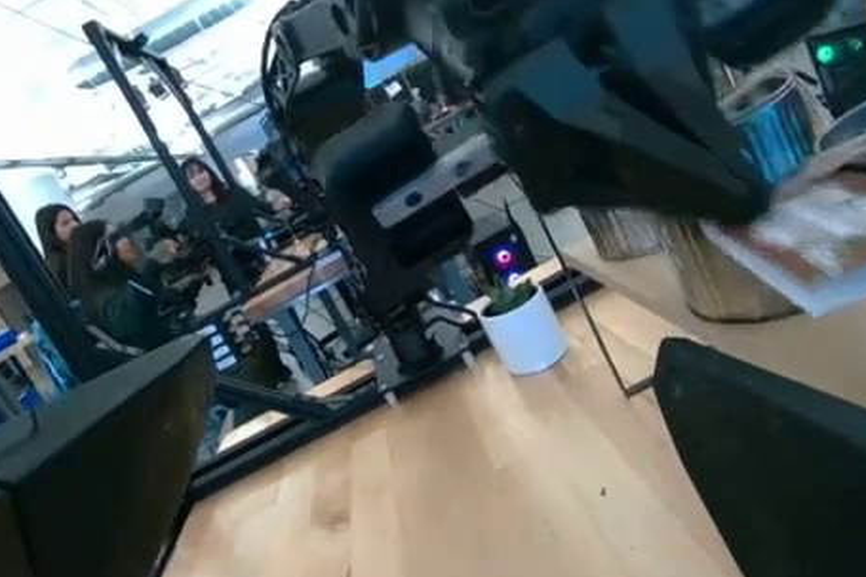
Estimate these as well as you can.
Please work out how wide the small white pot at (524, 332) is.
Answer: Approximately 0.072 meters.
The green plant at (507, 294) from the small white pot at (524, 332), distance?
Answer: Approximately 0.048 meters.
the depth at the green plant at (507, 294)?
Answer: Approximately 0.668 meters.
